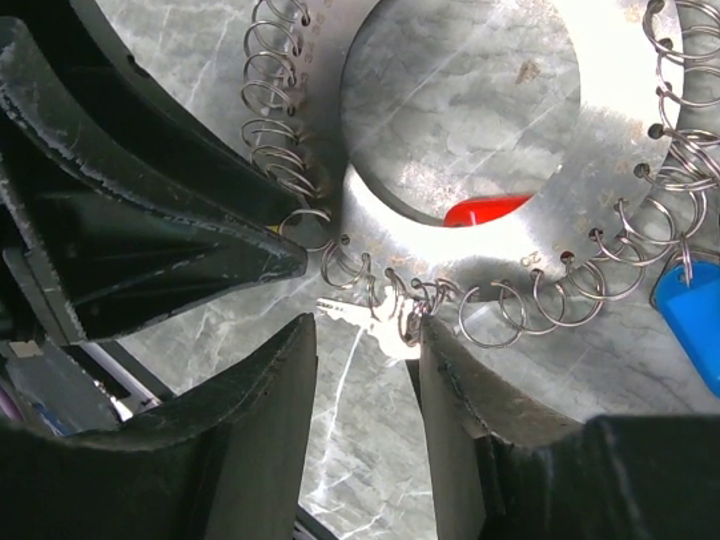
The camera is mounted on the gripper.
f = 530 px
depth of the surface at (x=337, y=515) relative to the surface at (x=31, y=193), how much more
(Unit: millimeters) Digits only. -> 130
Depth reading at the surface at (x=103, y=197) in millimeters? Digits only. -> 146
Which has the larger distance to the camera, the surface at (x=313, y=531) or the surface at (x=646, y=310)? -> surface at (x=313, y=531)
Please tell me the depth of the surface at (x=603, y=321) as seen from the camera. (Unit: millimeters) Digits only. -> 173
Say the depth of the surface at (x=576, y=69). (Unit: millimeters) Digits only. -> 158
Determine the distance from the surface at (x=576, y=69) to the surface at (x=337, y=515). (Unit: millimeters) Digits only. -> 223
